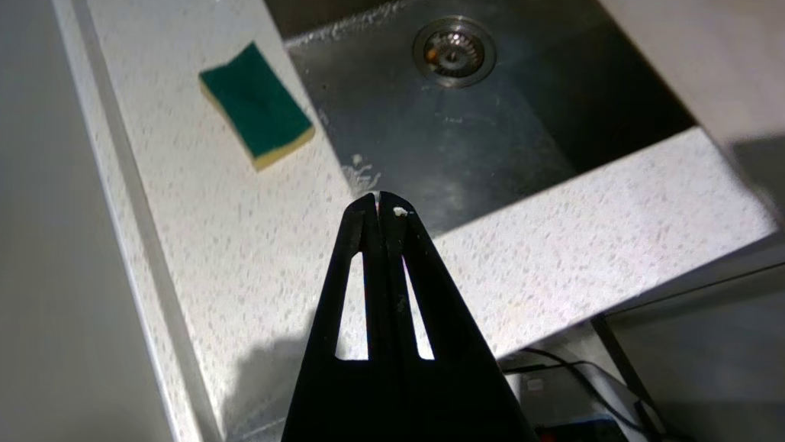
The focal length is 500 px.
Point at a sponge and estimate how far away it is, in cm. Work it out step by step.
Pixel: (243, 89)
Edge pixels: (228, 63), (288, 153)
Size in the image = sqrt((288 - 228)**2 + (153 - 63)**2) = 108 px
Physical size ~ 9.5 cm
Distance from the camera = focal length * physical size / size in the image = 500 * 9.5 / 108 = 44.0 cm
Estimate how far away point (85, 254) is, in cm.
35.6
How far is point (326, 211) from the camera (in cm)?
40.9
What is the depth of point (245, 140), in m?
0.41
